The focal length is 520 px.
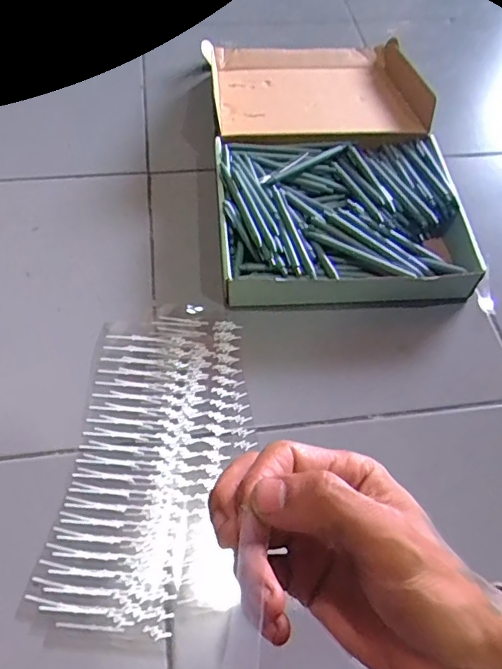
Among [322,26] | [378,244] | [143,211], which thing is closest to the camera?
[378,244]

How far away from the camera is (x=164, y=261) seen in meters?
0.652

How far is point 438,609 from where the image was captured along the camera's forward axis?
0.644 ft

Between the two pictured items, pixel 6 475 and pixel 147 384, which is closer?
pixel 6 475

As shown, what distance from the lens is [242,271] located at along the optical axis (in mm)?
606

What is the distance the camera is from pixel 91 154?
745mm

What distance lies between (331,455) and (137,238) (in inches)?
19.42

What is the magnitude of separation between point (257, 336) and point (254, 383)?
5.5 cm

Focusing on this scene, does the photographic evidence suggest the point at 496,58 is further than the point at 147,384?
Yes

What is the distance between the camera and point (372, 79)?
813 millimetres

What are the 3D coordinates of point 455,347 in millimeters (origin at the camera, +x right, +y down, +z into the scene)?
(236, 15, 600)

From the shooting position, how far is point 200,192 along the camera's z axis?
70.3 centimetres

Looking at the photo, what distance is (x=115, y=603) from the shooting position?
1.462ft

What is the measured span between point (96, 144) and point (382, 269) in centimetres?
45.0

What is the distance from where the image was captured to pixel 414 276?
603 mm

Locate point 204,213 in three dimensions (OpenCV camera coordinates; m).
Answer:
(-0.062, -0.161, 0.692)

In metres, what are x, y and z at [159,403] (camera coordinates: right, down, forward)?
(-0.097, 0.072, 0.548)

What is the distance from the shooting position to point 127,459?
1.684ft

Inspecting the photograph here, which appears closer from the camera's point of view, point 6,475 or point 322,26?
point 6,475

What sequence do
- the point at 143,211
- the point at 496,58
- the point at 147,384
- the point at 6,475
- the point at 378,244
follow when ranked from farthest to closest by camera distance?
the point at 496,58 > the point at 143,211 > the point at 378,244 > the point at 147,384 > the point at 6,475

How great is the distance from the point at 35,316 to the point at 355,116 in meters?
0.507

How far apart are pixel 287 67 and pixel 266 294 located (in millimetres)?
476

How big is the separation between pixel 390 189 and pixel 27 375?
1.591 feet
